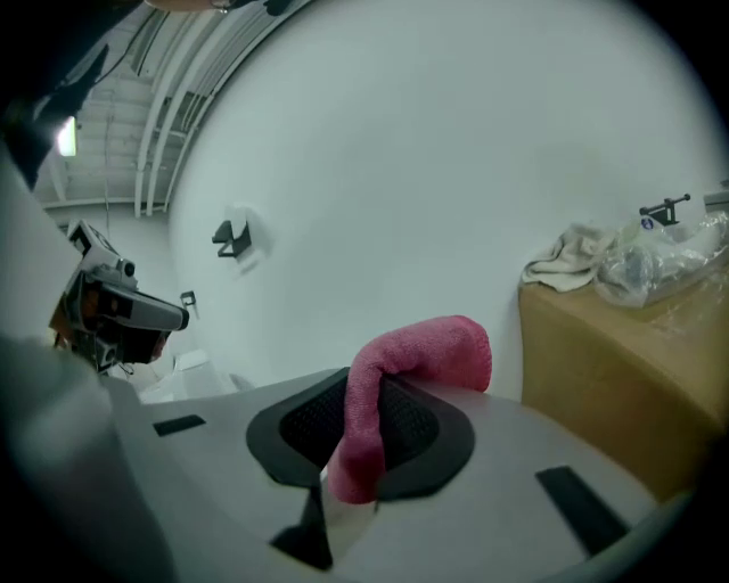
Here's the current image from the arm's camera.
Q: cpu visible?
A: No
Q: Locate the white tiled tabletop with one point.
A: White tiled tabletop not visible
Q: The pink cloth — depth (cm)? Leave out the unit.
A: 9.0
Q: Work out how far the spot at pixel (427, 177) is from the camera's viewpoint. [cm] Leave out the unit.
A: 30.6
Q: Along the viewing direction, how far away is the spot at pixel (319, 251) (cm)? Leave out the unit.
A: 43.9
